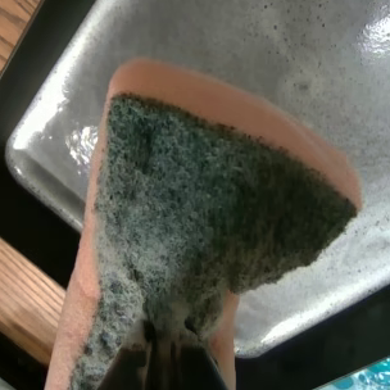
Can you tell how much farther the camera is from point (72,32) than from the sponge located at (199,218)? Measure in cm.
8.1 centimetres
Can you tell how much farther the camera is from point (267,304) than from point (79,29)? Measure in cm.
4.9 centimetres
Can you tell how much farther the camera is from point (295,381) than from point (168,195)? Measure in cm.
11.6 centimetres
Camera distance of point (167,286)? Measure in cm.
8.9 centimetres
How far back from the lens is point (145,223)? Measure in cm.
8.8 centimetres
